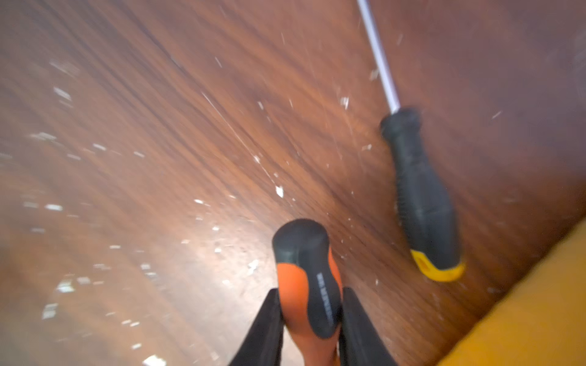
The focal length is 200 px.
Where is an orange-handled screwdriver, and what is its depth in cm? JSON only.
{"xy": [308, 273], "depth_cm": 7.0}
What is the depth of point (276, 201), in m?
0.134
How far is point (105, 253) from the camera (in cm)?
14.3
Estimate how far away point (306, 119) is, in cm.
13.3
